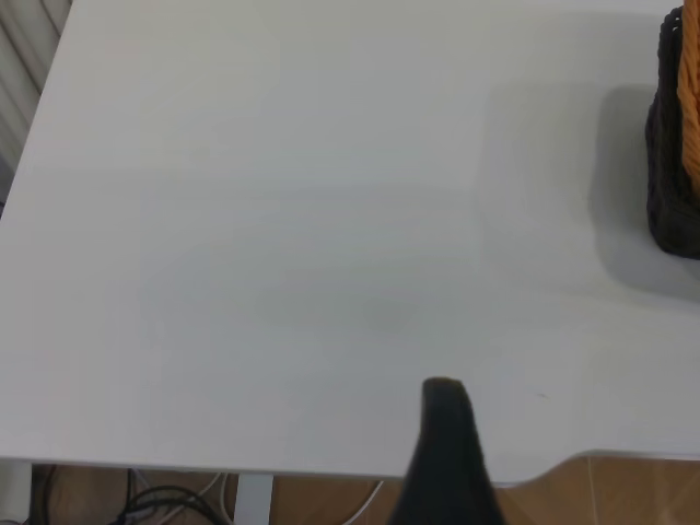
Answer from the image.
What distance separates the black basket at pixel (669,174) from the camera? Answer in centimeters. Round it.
46 cm

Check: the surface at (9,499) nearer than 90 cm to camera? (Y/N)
N

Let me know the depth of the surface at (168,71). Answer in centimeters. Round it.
60 cm

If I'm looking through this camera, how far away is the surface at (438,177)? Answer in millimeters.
562 mm

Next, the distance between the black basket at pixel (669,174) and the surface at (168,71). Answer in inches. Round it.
17 in

